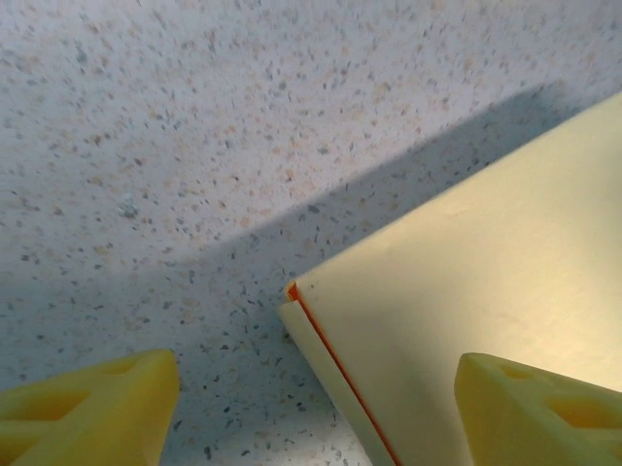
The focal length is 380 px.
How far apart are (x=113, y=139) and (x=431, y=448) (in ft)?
0.516

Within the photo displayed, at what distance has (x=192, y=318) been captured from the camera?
0.140 metres

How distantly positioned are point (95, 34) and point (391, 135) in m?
0.136

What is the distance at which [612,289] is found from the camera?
0.115m

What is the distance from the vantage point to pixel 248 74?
0.166 metres

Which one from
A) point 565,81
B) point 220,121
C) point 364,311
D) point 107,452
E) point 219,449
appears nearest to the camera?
point 107,452

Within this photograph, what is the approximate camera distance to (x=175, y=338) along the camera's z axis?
0.138m

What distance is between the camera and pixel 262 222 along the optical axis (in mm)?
152

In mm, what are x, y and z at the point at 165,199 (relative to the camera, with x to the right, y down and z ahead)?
(-58, -13, 150)

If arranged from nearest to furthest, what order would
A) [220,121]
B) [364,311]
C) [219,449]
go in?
[364,311], [219,449], [220,121]

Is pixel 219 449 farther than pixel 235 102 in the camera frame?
No

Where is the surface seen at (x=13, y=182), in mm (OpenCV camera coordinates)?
(-115, -20, 145)

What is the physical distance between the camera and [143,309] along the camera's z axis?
0.139 metres

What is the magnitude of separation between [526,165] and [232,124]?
113 millimetres

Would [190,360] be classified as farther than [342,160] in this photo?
No

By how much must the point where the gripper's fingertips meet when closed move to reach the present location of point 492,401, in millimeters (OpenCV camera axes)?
(35, 0, -18)

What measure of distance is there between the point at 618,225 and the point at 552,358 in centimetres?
5.0

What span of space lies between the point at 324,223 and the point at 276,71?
0.073 meters

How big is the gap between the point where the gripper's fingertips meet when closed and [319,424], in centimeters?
5.6

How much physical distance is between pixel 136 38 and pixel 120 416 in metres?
0.158

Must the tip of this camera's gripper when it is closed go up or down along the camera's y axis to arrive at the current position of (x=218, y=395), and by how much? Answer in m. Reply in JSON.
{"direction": "down", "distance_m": 0.024}

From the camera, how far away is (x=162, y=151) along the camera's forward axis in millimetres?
154

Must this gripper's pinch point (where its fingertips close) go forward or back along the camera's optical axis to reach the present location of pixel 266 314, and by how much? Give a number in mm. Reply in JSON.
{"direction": "forward", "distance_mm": 51}

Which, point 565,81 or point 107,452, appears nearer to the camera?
point 107,452

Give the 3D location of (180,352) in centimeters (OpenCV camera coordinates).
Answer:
(-4.8, 4.4, 13.7)

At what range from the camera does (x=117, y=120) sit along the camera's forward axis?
0.508ft

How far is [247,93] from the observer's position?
16.4cm
